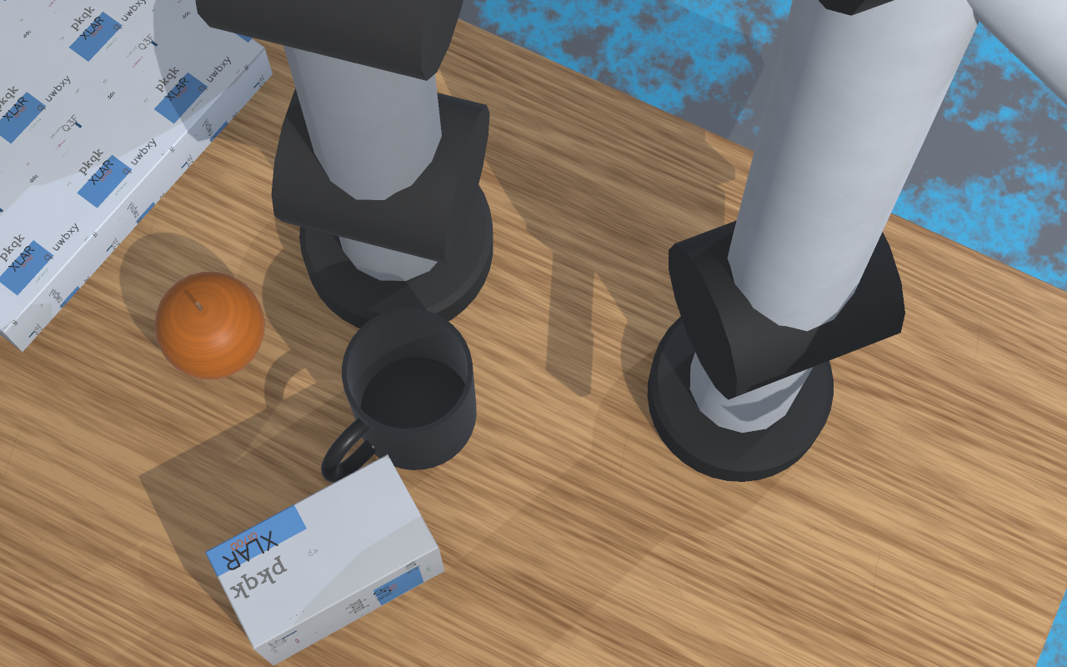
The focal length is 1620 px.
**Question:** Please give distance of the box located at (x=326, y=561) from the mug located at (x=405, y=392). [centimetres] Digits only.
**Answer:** 14.7

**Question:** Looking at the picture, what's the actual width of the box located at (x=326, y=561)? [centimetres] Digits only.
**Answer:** 11.7

